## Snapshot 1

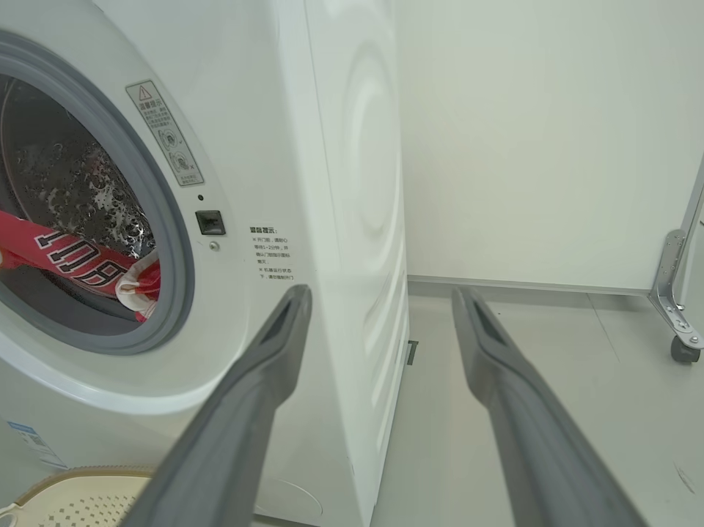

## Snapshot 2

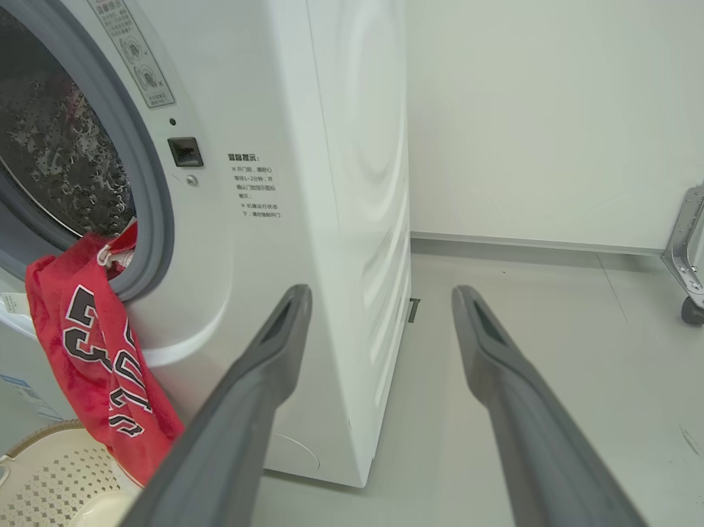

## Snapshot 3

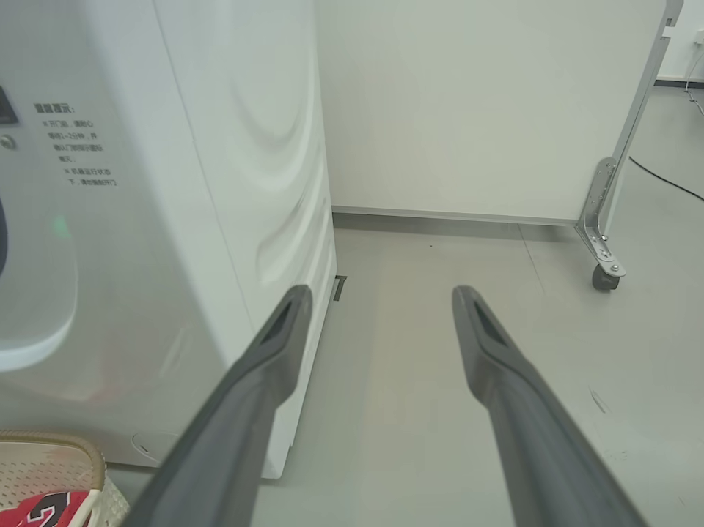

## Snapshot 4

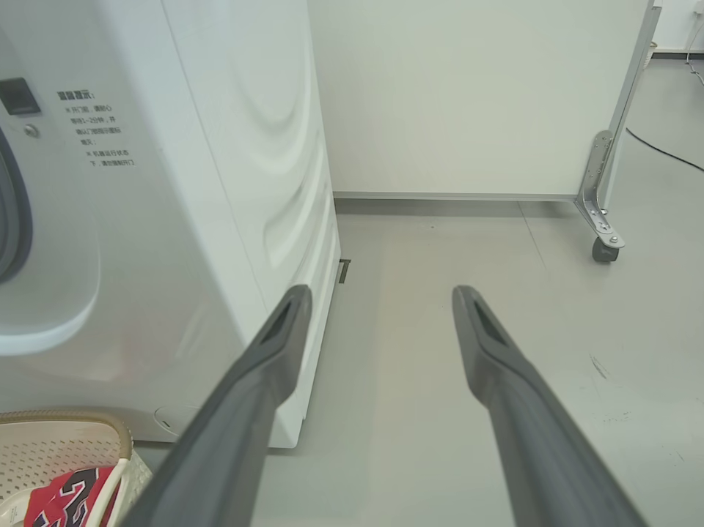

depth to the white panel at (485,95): 722 millimetres.
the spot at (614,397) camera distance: 493 millimetres.
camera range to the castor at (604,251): 702 millimetres.
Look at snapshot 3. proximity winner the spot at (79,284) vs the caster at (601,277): The spot at (79,284).
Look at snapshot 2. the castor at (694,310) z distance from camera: 628 millimetres.
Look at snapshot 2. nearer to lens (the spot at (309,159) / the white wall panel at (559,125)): The spot at (309,159).
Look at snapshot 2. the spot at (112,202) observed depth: 562 millimetres.
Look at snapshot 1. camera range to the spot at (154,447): 443 millimetres.
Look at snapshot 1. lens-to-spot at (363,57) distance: 377 millimetres.
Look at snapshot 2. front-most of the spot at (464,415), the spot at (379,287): The spot at (379,287).
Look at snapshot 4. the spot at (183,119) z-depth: 232 millimetres.
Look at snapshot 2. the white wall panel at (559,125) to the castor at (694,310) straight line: 434 millimetres.
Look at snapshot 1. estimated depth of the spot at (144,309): 374 millimetres.
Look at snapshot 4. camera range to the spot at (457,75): 709 millimetres.
